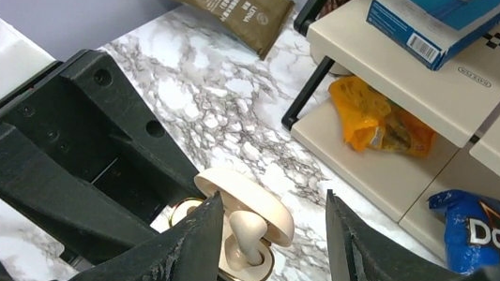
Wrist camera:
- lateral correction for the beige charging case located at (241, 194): Left
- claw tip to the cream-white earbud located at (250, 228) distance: 16 millimeters
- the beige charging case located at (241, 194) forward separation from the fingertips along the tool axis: 9 millimeters
